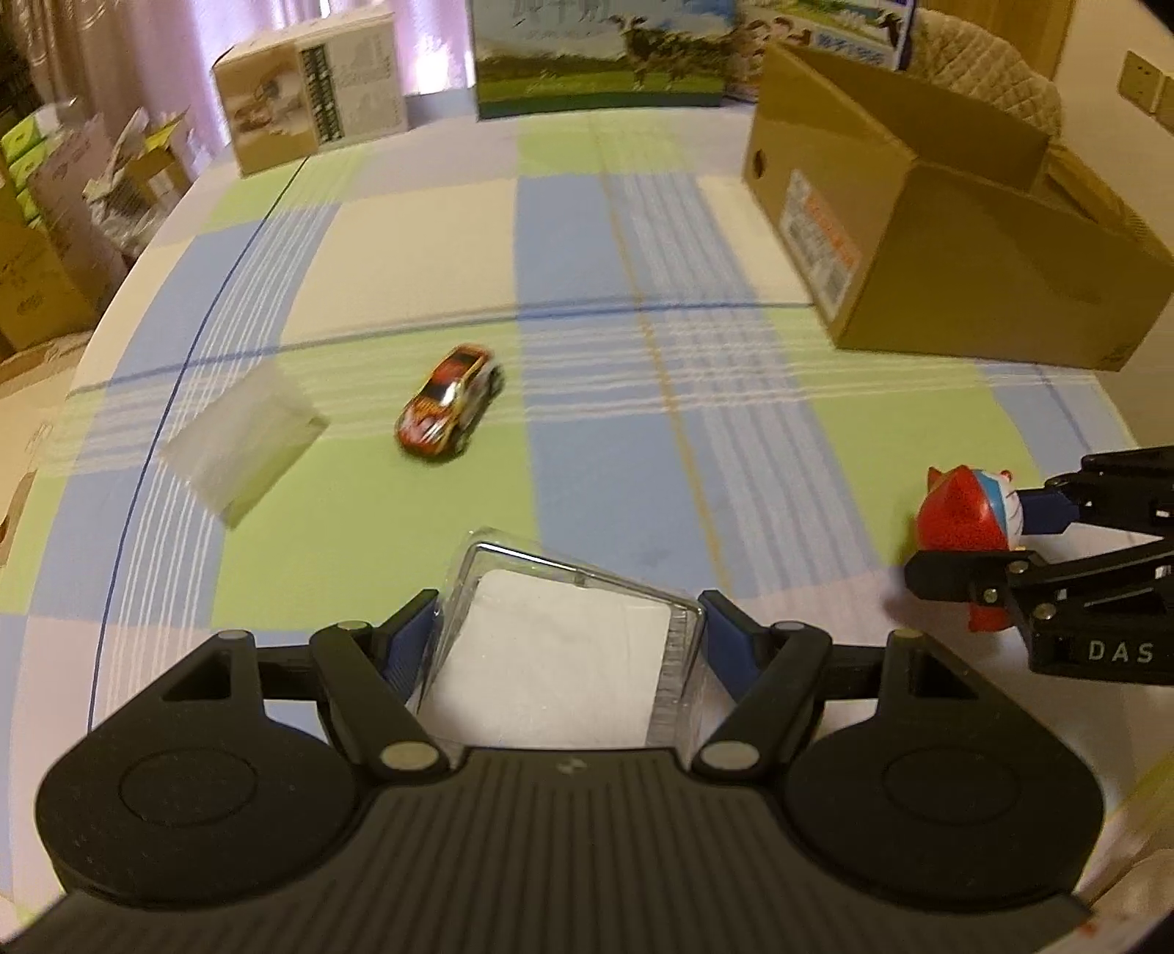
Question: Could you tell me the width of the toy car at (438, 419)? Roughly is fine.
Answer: Approximately 0.03 meters

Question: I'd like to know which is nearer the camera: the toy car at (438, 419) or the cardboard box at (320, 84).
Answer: The toy car

